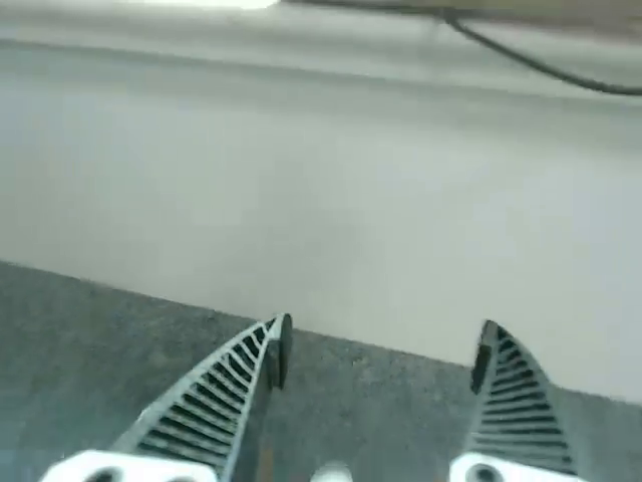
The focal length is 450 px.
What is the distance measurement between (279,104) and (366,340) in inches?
8.53

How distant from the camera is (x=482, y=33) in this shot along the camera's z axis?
0.21 m

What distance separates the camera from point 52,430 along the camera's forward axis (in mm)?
335

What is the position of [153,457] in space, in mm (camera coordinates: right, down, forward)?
(-29, 36, 75)

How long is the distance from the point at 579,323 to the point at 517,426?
268mm

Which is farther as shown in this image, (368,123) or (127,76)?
(127,76)

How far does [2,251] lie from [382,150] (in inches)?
16.94

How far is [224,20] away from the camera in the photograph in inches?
9.02

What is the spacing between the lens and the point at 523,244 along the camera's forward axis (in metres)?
0.29

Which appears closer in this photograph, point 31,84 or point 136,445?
point 136,445

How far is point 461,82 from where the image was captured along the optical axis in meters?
0.22

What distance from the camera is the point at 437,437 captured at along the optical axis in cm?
33.2

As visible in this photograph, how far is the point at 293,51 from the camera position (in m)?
0.23

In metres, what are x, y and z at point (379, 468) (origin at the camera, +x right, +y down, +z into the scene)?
(0.033, 0.157, 0.315)

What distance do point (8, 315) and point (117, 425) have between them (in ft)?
0.58

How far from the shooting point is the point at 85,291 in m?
0.44

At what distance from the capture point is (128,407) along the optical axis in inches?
13.77

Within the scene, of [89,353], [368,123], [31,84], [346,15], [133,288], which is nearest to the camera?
[346,15]

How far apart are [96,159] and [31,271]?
0.640 feet

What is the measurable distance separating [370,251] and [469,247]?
2.74 inches

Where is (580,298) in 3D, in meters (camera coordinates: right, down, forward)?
(0.166, 0.038, 0.303)

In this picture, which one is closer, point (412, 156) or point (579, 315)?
point (412, 156)

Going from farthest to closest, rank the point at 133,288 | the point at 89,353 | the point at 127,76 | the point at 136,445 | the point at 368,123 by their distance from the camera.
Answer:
the point at 133,288 > the point at 89,353 > the point at 127,76 > the point at 368,123 > the point at 136,445
